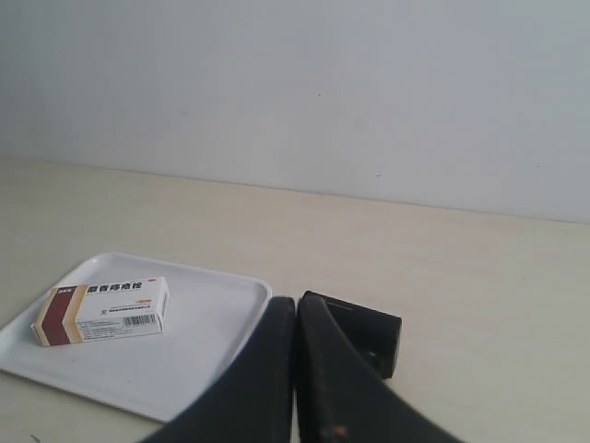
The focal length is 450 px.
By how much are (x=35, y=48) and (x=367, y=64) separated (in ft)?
1.721

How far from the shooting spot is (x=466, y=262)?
55.8 centimetres

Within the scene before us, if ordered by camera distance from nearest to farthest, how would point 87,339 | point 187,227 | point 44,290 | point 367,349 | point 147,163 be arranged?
1. point 367,349
2. point 87,339
3. point 44,290
4. point 187,227
5. point 147,163

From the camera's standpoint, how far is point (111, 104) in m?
0.740

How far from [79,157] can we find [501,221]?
2.331 ft

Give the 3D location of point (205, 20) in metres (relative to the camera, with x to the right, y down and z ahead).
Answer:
(-0.119, -0.245, 0.615)

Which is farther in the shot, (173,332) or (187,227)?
(187,227)

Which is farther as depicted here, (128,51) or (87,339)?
(128,51)

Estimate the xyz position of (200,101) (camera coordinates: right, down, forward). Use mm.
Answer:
(-141, -153, 687)

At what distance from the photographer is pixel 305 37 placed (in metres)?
0.587

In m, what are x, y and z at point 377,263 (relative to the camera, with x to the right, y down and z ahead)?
(0.104, 0.074, 0.562)

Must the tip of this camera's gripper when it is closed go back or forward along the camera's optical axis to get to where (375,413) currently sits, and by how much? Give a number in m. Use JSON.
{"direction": "back", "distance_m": 0.052}

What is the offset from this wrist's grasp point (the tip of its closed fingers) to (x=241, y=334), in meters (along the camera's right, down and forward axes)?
(-0.056, 0.101, 0.347)

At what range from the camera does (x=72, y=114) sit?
0.777 m

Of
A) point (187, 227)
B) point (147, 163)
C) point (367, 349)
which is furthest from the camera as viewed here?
point (147, 163)

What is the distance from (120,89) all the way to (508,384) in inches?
25.71

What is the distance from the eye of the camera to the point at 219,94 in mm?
671

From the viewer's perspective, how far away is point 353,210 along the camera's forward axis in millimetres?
668

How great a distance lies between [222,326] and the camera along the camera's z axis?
48.0 centimetres

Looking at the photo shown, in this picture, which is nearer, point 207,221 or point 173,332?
point 173,332

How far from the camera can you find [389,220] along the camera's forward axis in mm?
643

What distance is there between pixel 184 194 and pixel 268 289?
0.919ft

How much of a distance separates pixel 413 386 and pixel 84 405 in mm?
295

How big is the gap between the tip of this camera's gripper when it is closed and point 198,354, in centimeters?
36.2

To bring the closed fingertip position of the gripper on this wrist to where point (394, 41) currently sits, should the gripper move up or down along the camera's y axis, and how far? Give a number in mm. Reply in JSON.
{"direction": "up", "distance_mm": 230}

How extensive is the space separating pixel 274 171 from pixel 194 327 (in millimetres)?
306

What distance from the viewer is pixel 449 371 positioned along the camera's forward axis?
425 mm
